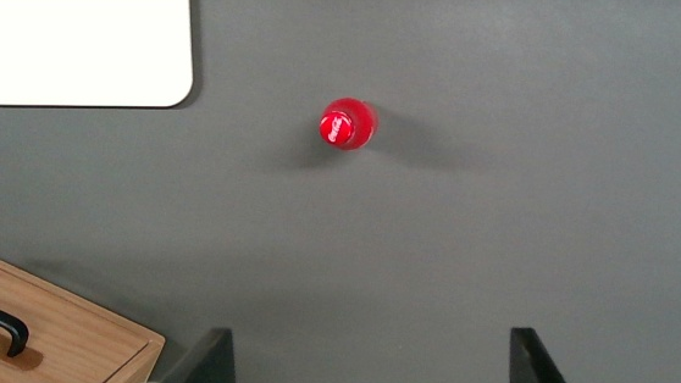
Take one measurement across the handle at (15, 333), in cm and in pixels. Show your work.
Physical span ≈ 4.0 cm
Edges: (10, 315), (20, 351)
Span in the image = √((20 − 10)² + (351 − 315)²) = 37 px
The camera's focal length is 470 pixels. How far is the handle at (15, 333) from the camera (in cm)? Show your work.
Distance from the camera = focal length × physical span ÷ span in the image = 470 × 4.0 ÷ 37 = 50.8 cm
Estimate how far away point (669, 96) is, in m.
0.583
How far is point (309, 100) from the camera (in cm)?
57.5
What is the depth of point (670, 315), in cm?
62.1
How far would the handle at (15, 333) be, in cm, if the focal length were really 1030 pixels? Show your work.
Distance from the camera = focal length × physical span ÷ span in the image = 1030 × 4.0 ÷ 37 = 111.4 cm
